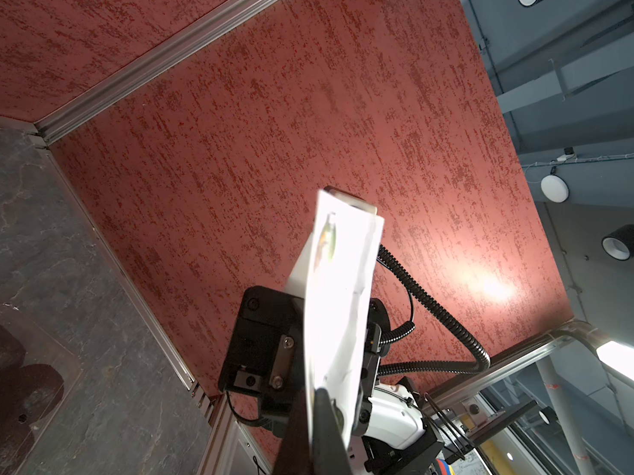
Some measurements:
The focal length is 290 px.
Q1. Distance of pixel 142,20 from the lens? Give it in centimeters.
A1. 52.4

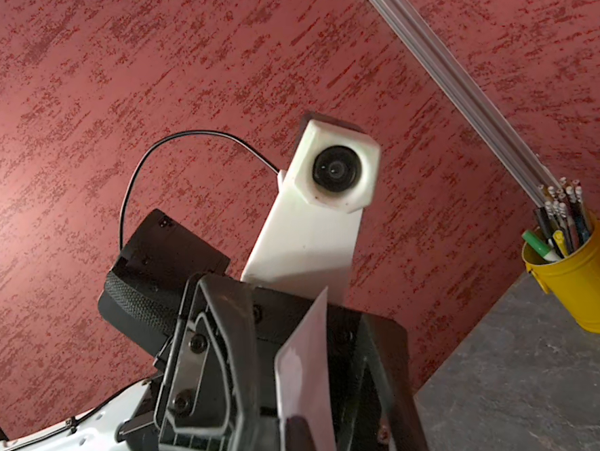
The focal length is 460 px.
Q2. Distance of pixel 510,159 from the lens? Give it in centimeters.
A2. 79.4

